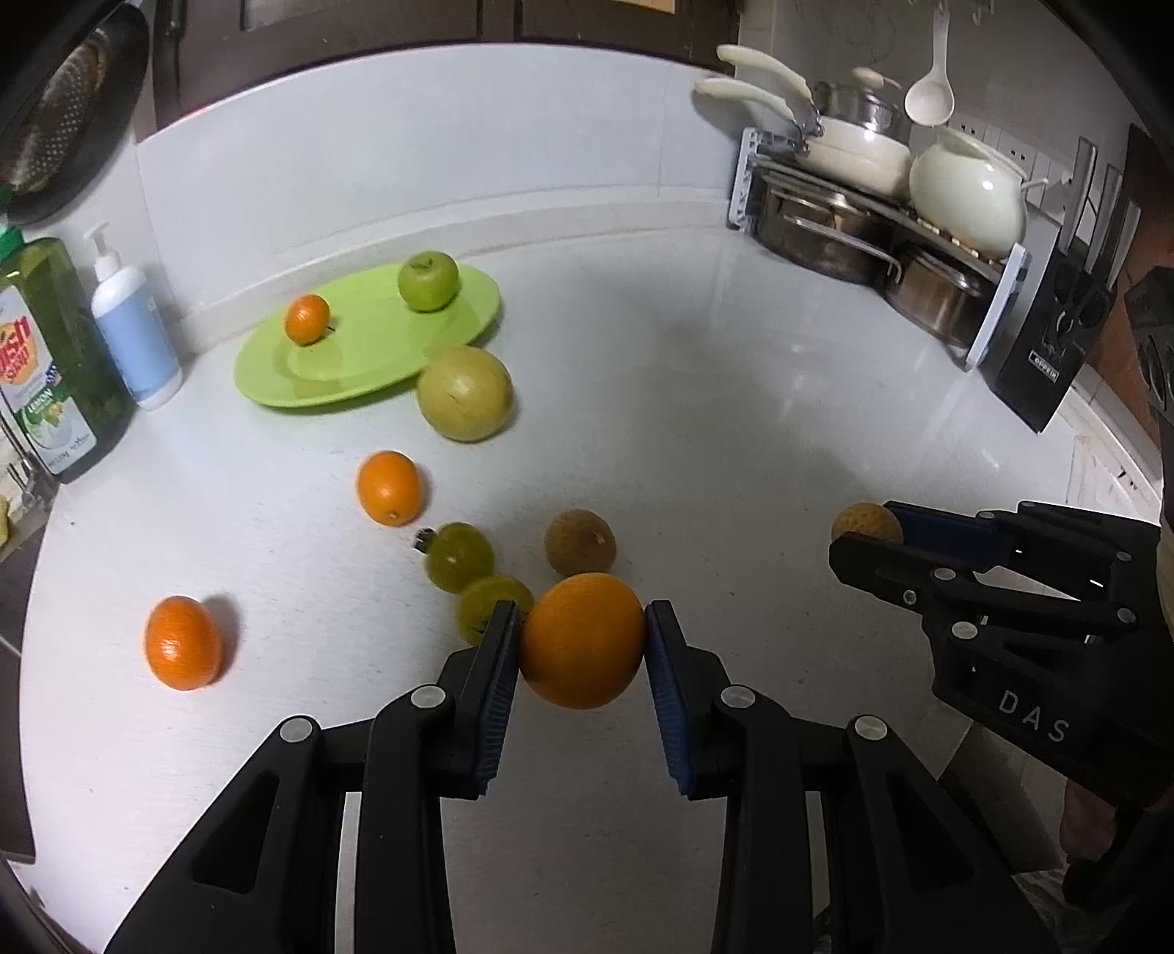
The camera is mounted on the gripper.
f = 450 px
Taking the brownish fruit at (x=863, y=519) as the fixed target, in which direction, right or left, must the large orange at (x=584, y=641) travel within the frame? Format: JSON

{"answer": "right"}

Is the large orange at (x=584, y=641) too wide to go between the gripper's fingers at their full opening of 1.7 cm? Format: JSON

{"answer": true}

